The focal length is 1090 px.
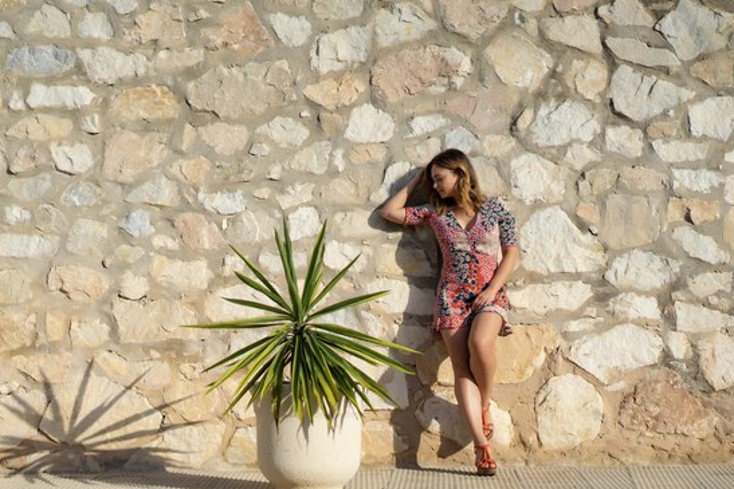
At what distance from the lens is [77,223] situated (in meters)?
5.32

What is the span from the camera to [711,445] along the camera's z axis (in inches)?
202

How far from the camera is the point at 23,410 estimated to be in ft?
17.4

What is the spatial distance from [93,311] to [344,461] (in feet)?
5.06

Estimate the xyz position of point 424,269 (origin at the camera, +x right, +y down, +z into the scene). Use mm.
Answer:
(280, 124, 5263)

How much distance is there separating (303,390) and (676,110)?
228 cm

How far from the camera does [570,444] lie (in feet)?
16.9

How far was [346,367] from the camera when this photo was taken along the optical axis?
181 inches

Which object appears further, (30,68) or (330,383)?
(30,68)

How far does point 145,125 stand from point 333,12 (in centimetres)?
108

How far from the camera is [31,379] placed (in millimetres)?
5304

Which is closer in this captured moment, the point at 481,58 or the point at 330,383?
the point at 330,383

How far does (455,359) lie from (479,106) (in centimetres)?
124

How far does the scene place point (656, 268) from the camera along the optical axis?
519 centimetres

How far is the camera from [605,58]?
5275 millimetres

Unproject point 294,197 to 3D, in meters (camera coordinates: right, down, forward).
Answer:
(-0.35, -0.23, 5.30)

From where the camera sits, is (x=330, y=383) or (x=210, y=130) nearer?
(x=330, y=383)

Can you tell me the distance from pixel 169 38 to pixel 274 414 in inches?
78.9

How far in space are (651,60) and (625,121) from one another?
0.32 m

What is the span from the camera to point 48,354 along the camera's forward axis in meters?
5.30

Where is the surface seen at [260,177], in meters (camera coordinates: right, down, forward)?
(-0.52, -0.33, 5.31)
